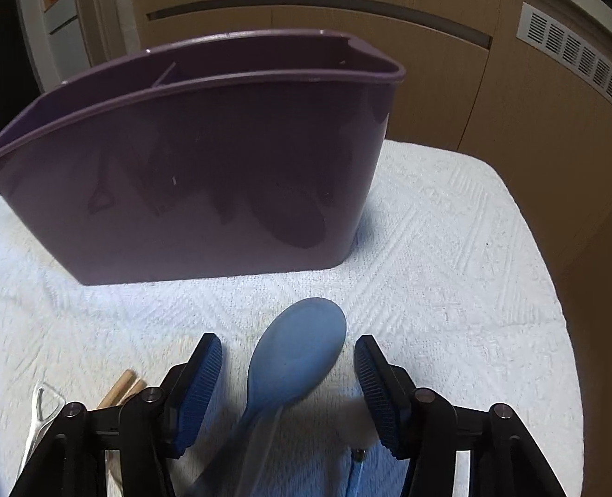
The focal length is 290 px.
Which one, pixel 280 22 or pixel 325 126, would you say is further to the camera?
pixel 280 22

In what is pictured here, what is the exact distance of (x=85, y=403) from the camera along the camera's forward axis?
97 mm

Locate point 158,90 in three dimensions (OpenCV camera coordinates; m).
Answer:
(-0.041, -0.047, 0.066)

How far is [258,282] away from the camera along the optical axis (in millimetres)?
148

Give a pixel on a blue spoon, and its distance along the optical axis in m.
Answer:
(297,353), 0.111 m

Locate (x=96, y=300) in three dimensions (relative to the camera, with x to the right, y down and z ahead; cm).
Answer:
(-12.3, 2.9, 13.4)

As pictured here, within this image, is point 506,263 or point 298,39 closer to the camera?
point 298,39

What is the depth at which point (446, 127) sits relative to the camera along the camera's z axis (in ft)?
1.630

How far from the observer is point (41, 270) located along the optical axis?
0.462 ft

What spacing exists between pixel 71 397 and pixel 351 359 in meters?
0.149

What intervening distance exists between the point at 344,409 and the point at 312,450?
23 mm

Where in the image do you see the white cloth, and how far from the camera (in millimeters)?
(448, 246), 170 millimeters

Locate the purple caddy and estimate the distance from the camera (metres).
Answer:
(202, 168), 0.092 metres

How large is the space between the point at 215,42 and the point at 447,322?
0.192m

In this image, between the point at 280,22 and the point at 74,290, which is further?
the point at 280,22

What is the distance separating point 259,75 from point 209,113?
1.9 centimetres

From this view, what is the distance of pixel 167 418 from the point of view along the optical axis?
0.063m

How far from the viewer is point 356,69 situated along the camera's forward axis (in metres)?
0.104

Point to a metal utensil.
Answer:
(40,406)

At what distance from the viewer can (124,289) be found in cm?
14.0

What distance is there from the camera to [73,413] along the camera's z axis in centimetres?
5.4
